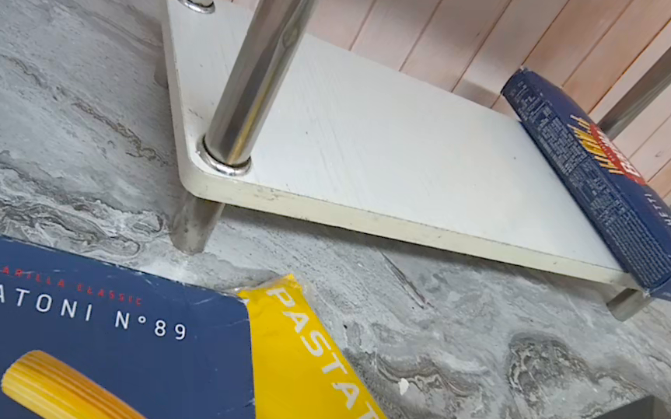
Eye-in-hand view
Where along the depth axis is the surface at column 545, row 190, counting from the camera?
49.0 cm
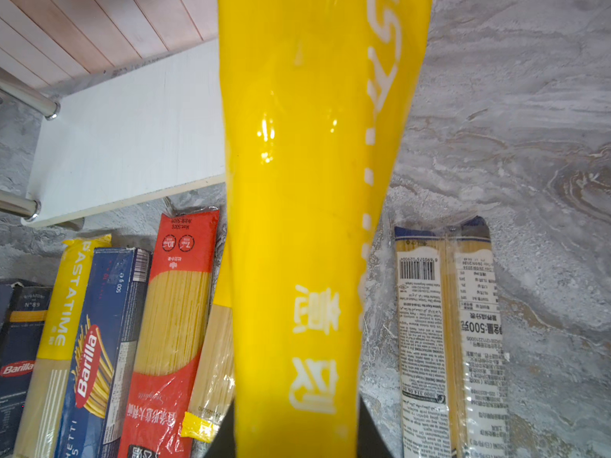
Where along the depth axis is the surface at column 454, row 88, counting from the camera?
32.7 cm
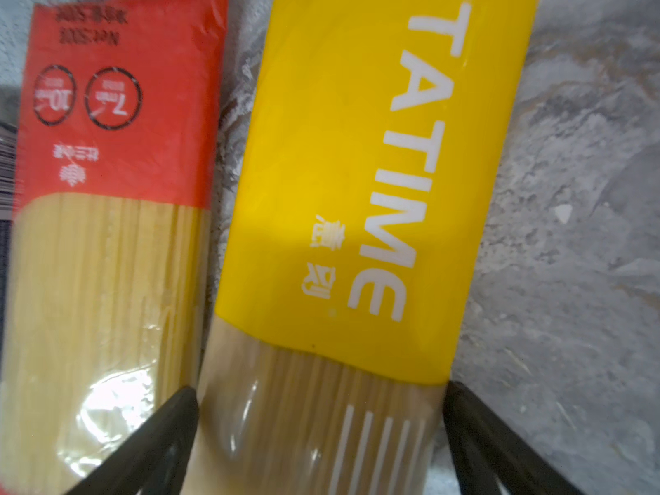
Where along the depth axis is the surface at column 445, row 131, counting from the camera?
7.8 cm
